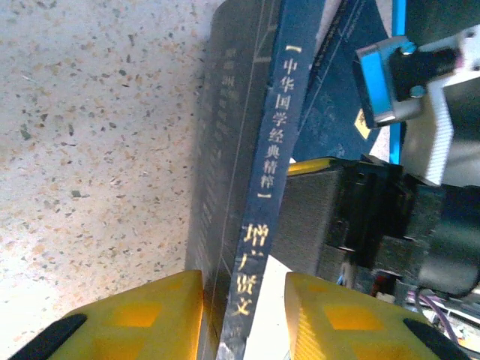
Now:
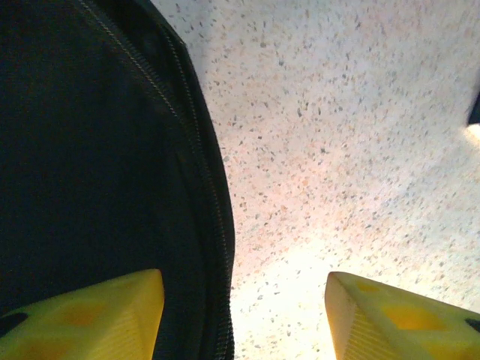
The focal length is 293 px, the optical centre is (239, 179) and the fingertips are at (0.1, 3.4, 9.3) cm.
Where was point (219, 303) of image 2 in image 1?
out of view
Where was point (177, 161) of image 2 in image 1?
out of view
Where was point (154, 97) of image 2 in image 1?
out of view
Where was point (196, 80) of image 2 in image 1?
out of view
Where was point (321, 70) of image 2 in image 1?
[77, 56]
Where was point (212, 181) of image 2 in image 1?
out of view
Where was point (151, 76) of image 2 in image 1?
out of view
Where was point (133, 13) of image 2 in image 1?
out of view
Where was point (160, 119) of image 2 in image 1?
out of view
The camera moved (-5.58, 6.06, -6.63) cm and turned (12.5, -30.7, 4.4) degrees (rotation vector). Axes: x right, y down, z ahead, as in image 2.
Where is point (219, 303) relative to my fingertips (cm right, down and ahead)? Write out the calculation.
Match in image 1: out of view, so can't triangulate
Depth ≈ 10.7 cm
Right of the camera = (x - centre x) · depth / focal length = (219 - 239) · 10.7 / 293 = -0.7 cm
Down from the camera = (y - centre y) · depth / focal length = (303 - 179) · 10.7 / 293 = 4.5 cm
Offset = (right, down, depth) - fingertips = (-0.7, 4.5, 10.7) - (0.1, 3.4, 9.3) = (-0.8, 1.1, 1.4) cm
Would the fingertips close on that exact spot? maybe
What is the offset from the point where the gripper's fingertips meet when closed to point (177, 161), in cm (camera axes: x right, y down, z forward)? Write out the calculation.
Match in image 1: out of view, so can't triangulate
Depth ≈ 11.6 cm
Right of the camera = (x - centre x) · depth / focal length = (177 - 239) · 11.6 / 293 = -2.5 cm
Down from the camera = (y - centre y) · depth / focal length = (161 - 179) · 11.6 / 293 = -0.7 cm
Offset = (right, down, depth) - fingertips = (-2.5, -0.7, 11.6) - (0.1, 3.4, 9.3) = (-2.6, -4.1, 2.3) cm
Would the fingertips close on that exact spot? no
